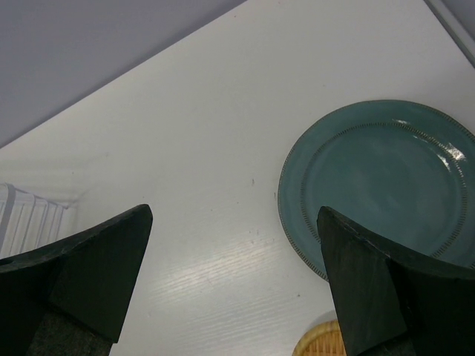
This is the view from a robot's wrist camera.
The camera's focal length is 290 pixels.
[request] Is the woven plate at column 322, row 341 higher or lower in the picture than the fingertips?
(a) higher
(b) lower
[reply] b
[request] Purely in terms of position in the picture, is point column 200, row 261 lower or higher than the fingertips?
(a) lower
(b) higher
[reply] a
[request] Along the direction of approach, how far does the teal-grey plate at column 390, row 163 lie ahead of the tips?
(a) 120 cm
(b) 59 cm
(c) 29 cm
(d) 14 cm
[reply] d
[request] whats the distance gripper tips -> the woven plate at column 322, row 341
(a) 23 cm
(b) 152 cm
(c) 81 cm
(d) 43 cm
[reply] a
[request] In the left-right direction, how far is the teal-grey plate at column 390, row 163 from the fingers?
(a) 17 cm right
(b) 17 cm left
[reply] a
